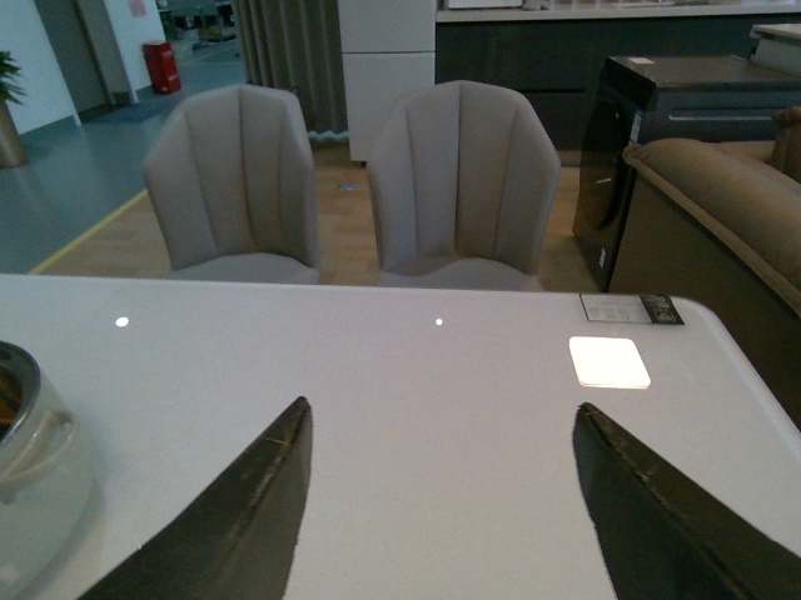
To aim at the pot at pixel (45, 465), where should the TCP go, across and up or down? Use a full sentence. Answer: For a straight-on approach to the pot at pixel (45, 465), shift the end effector 273mm to the left and 217mm down.
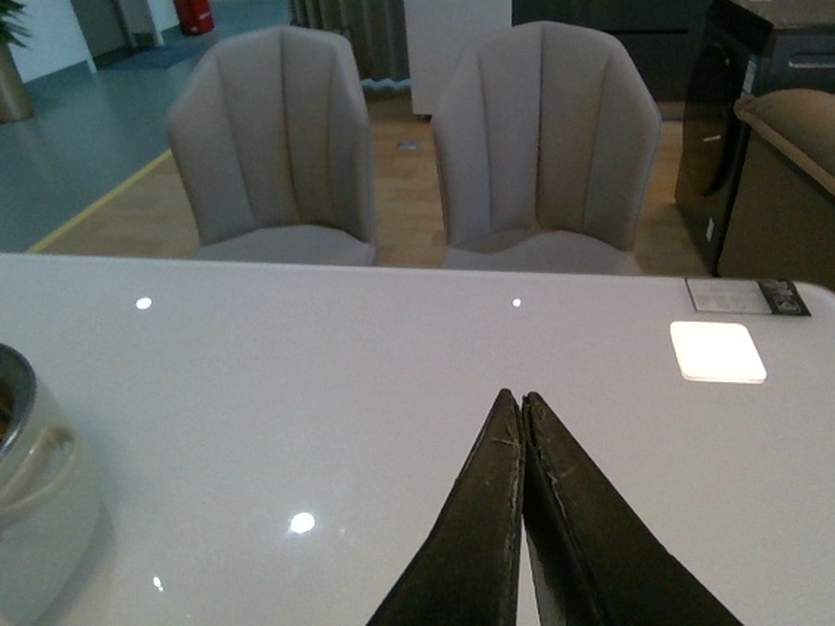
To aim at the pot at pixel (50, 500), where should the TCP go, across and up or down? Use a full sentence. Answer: For a straight-on approach to the pot at pixel (50, 500), shift the end effector 275mm to the left and 235mm down.
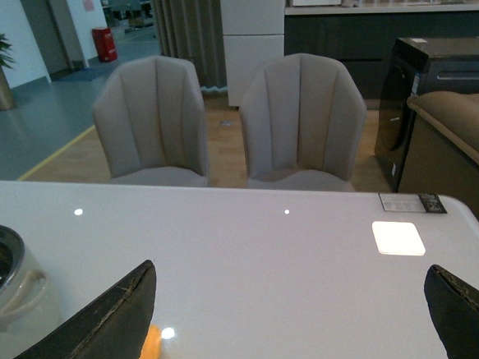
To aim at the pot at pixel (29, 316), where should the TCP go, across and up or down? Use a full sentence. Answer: For a straight-on approach to the pot at pixel (29, 316), shift the end effector 281mm to the left and 237mm down.
